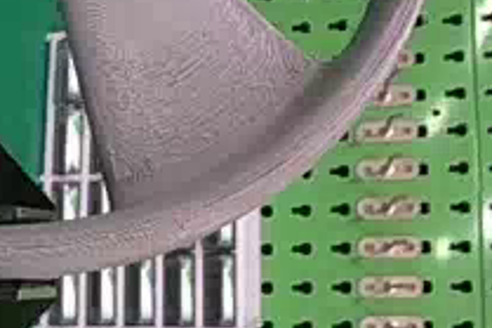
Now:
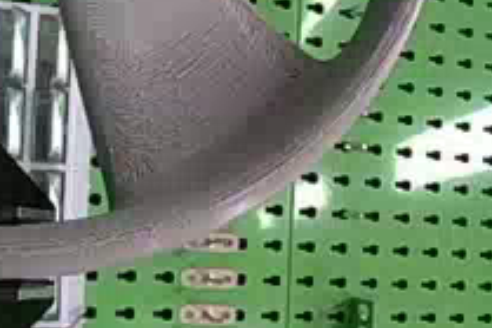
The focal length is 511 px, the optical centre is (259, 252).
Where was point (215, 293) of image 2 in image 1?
[398, 303]
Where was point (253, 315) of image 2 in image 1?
[442, 326]
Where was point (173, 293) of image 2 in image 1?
[351, 305]
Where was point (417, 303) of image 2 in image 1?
out of view
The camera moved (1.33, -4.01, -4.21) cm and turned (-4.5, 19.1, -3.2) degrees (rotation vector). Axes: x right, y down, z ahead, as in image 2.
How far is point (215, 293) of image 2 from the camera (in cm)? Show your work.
In image 1: (398, 303)
Lens distortion: small
Without the rotation = (398, 303) rotated by (4.5, -19.1, 3.2) degrees = (222, 264)
Parallax in y = 264 − 293 = -29 px
Pixels from centre = 264 − 252 = 12 px
Depth = (focal length × move down − pixels from centre × move ahead) ÷ parallax = (511 × (-4.01) − 12 × (-4.21)) ÷ (-29) = (-2049.11 − (-50.52)) ÷ (-29) = -1998.59 ÷ (-29) = 68.9 cm
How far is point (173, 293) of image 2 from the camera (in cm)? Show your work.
In image 1: (351, 305)
Lens distortion: small
Without the rotation = (351, 305) rotated by (4.5, -19.1, 3.2) degrees = (177, 264)
Parallax in y = 264 − 293 = -29 px
Pixels from centre = 264 − 252 = 12 px
Depth = (focal length × move down − pixels from centre × move ahead) ÷ parallax = (511 × (-4.01) − 12 × (-4.21)) ÷ (-29) = (-2049.11 − (-50.52)) ÷ (-29) = -1998.59 ÷ (-29) = 68.9 cm
